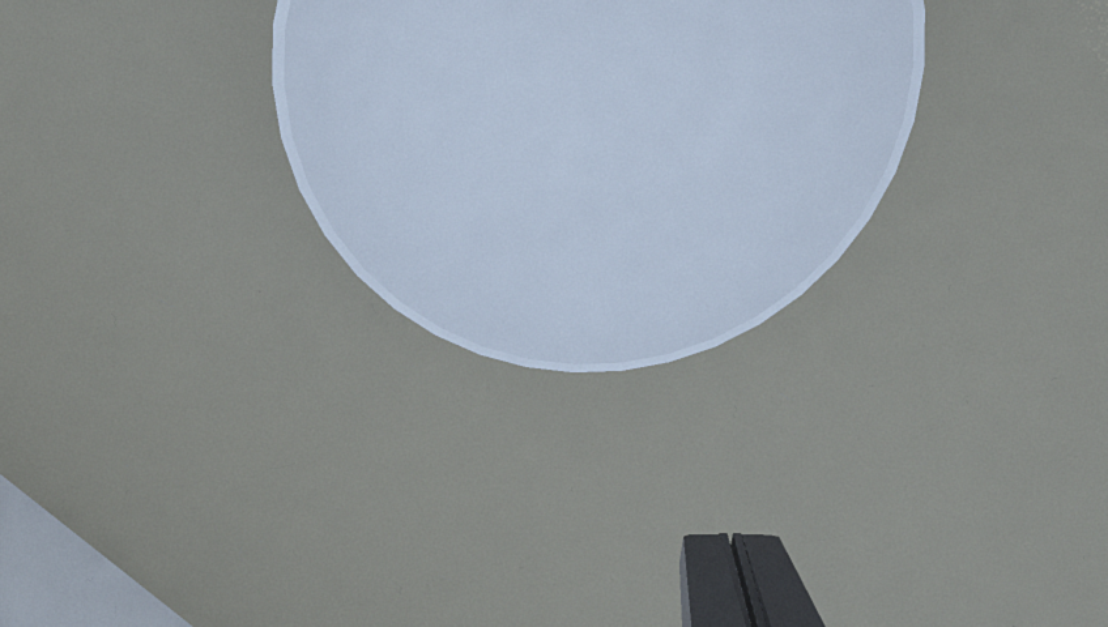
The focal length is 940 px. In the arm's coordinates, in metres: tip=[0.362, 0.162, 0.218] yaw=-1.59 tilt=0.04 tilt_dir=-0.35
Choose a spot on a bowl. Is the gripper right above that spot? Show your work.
Bowl: pixel (593, 160)
Going straight down, the gripper lands at: (599, 102)
Gap right in the image ≈ -0.001 m
Gap up in the image ≈ -0.019 m
Image right, in the arm's axes = (cos(yaw), sin(yaw)) = (cos(-1.59), sin(-1.59)) = (-0.019, -1.000)
Image up, in the arm's axes = (-sin(yaw), cos(yaw)) = (1.000, -0.019)
Move = gap right · image right + gap up · image up = -0.001 · (-0.019, -1.000) + (-0.019) · (1.000, -0.019) = (-0.019, 0.001) m
New position = tip + move = (0.362, 0.162) + (-0.019, 0.001) = (0.343, 0.163) m
Distance to move = √((-0.019)² + 0.001²) = 0.019 m
Lined up (within 0.02 m)? 0.019 < 0.02, so yes
